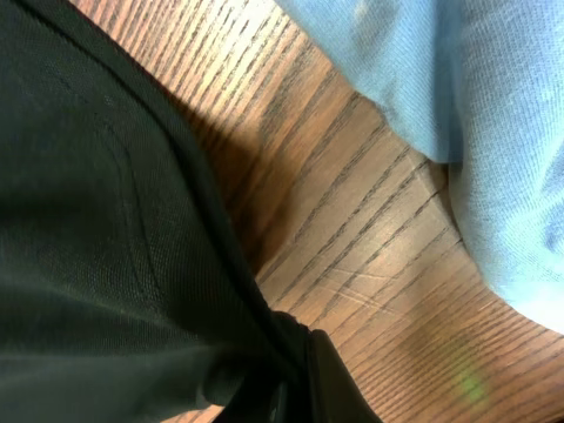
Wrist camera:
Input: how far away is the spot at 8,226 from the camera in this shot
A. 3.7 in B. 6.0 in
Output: B
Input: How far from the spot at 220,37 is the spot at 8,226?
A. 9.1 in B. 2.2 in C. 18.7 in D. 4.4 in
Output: D
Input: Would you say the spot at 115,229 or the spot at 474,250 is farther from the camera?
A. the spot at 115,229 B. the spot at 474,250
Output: A
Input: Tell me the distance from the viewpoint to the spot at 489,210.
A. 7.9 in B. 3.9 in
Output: B
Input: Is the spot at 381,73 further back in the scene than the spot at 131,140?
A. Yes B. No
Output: B
